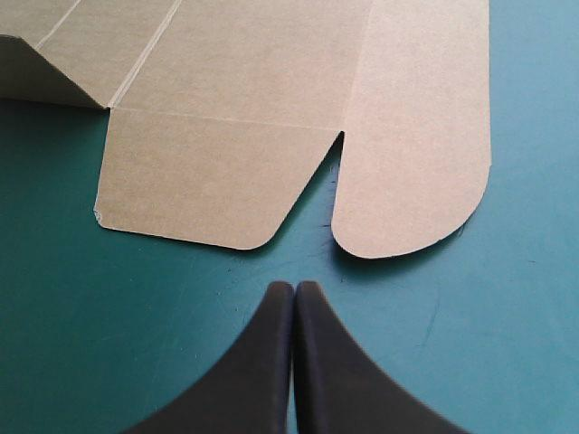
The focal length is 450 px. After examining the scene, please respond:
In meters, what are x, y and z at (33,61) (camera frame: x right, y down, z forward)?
(-0.160, -0.084, 0.284)

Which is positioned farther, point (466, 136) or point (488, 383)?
point (466, 136)

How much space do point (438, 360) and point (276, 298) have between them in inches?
6.48

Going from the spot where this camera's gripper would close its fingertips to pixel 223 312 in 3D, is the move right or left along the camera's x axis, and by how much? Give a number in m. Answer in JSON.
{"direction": "left", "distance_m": 0.038}

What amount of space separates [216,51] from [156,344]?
0.800 ft

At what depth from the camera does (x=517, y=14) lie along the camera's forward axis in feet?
1.28

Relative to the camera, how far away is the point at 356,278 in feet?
0.86

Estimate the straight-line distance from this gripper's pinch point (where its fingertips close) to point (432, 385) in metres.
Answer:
0.14

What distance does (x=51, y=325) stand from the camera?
255 millimetres

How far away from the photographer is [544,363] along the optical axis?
0.759 feet

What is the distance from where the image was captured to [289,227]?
0.928 feet

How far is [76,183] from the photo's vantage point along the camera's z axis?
0.31m

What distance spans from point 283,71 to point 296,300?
28.8cm

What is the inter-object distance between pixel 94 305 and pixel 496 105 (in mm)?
304

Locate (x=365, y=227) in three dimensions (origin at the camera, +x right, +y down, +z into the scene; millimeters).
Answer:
(48, 20, 278)

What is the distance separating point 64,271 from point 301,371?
22.8 cm

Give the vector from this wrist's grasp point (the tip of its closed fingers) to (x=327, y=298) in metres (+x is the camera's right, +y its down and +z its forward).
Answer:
(0.021, 0.027, 0.133)

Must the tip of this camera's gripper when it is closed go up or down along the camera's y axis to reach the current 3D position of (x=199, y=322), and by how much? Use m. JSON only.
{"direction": "down", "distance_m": 0.039}

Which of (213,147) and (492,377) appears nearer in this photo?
(492,377)

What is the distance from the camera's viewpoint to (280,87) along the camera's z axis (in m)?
0.35

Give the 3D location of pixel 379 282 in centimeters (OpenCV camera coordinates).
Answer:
(5.3, 5.0, 26.0)

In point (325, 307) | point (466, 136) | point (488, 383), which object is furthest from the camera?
point (466, 136)

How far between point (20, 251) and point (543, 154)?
0.35m

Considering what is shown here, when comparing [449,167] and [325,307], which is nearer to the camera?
[325,307]

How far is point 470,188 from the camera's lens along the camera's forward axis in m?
0.29

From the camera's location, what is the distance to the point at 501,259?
0.26 metres

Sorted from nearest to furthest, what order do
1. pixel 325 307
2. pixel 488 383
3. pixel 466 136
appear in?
1. pixel 325 307
2. pixel 488 383
3. pixel 466 136
